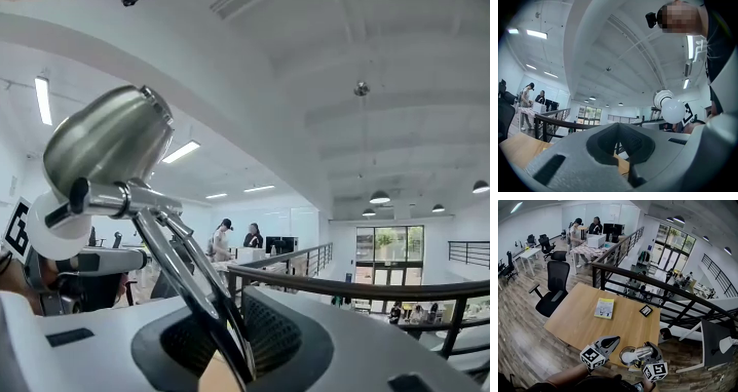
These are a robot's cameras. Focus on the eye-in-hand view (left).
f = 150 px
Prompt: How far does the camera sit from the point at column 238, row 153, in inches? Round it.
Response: 187 in

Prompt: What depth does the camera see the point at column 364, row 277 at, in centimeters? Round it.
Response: 593 cm

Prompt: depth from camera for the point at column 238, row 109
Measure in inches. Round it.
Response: 54 in

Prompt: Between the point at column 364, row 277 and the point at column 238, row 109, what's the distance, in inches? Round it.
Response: 349 in

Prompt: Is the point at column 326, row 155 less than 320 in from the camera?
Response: yes

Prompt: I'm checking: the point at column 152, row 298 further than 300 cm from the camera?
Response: no

